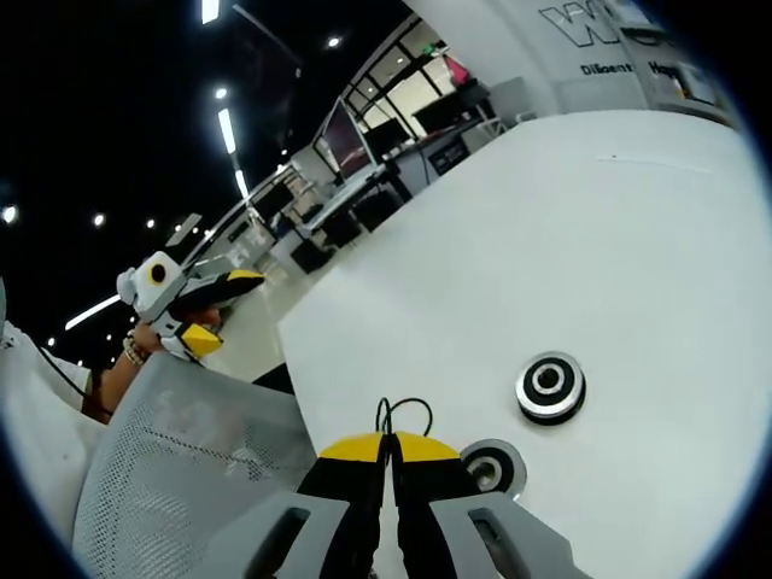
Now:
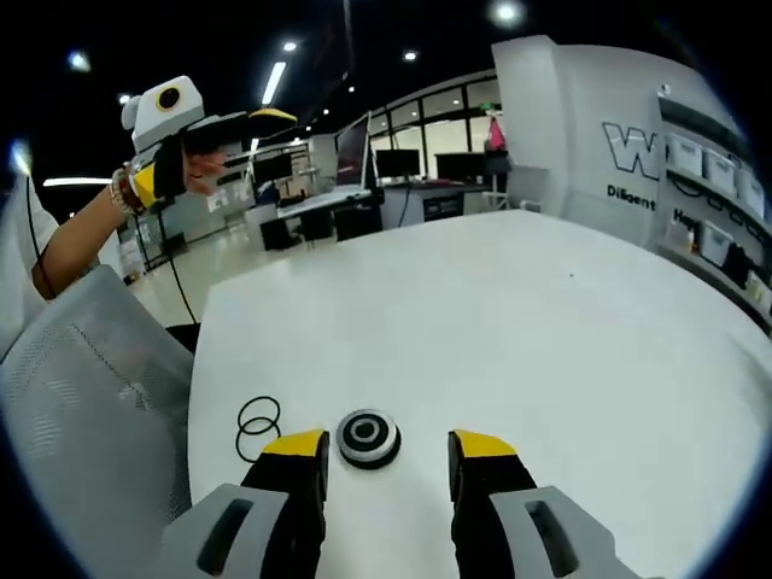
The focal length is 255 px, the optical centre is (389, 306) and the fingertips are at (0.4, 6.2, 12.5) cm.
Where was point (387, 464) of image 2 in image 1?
[578, 410]
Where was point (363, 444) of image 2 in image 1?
[551, 396]
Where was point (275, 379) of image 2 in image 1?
[398, 376]
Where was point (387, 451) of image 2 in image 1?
[577, 396]
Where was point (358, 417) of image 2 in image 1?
[537, 365]
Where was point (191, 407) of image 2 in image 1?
[315, 445]
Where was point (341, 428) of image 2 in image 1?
[520, 385]
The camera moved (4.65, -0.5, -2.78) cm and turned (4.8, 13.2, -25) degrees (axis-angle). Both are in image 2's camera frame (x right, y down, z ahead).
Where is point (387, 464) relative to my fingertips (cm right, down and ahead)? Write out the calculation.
In image 1: (578, 410)
Lens distortion: too large to triangulate
Depth by eye ≈ 15.2 cm
Right of the camera ≈ -0.1 cm
Down from the camera ≈ 10.9 cm
From the fingertips = (right, down, depth) - fingertips = (-0.1, 10.9, 15.2) - (0.4, 6.2, 12.5) = (-0.5, 4.7, 2.7) cm
If I closed now, would that point be between the fingertips? no
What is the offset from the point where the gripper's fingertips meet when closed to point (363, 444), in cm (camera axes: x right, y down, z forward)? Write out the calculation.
In image 1: (551, 396)
Lens distortion: too large to triangulate
Depth by eye ≈ 14.8 cm
Right of the camera ≈ -1.7 cm
Down from the camera ≈ 9.0 cm
From the fingertips = (right, down, depth) - fingertips = (-1.7, 9.0, 14.8) - (0.4, 6.2, 12.5) = (-2.1, 2.8, 2.3) cm
If I closed now, would that point be between the fingertips? no
